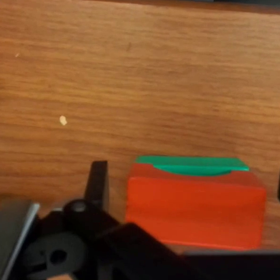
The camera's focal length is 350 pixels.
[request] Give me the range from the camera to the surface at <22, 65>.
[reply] 0.217m
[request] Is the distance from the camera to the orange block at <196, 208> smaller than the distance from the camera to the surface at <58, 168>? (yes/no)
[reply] Yes
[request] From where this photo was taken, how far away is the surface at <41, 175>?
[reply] 0.225m
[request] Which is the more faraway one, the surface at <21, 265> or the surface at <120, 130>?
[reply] The surface at <120, 130>
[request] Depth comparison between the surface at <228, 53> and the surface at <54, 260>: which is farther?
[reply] The surface at <228, 53>
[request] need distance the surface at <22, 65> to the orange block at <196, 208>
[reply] 0.139m
